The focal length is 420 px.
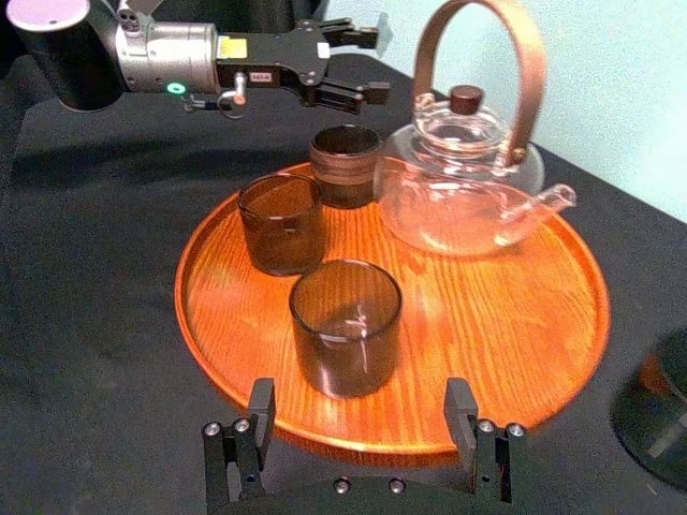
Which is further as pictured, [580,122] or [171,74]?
[580,122]

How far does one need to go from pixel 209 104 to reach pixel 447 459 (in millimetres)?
375

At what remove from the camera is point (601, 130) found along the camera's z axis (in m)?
0.460

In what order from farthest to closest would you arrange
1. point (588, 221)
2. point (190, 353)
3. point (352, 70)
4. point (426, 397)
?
point (352, 70) > point (588, 221) > point (190, 353) > point (426, 397)

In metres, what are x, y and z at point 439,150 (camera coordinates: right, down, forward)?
(0.074, -0.090, 0.335)

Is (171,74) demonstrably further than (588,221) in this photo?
No

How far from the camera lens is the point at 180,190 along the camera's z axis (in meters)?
0.463

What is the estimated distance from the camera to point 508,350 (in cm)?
28.7

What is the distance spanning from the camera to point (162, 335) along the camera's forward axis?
12.10 inches

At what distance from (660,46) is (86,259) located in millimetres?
558

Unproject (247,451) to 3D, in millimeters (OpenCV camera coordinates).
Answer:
(-34, 65, 145)

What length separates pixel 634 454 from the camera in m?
0.234

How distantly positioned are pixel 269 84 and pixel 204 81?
0.186 ft

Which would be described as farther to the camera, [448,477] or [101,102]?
[101,102]

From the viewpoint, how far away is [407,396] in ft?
0.864

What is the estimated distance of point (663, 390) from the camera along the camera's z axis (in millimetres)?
213

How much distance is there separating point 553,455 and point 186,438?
0.212 meters

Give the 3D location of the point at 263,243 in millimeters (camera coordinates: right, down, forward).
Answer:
(-65, -17, 332)

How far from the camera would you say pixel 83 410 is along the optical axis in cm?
26.3

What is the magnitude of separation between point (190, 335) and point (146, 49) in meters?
0.239

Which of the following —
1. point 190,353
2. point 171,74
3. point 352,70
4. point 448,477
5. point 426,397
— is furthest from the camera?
point 352,70

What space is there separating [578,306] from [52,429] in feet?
1.192

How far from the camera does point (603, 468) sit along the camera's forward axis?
0.754 ft
